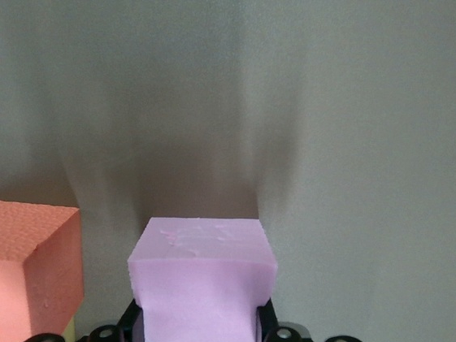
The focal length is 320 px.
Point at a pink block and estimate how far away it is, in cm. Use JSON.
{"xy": [202, 274], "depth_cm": 13.2}
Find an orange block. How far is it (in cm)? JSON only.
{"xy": [20, 248], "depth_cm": 13.2}
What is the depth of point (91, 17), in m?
0.149
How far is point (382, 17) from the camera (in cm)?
15.3
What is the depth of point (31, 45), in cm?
15.2
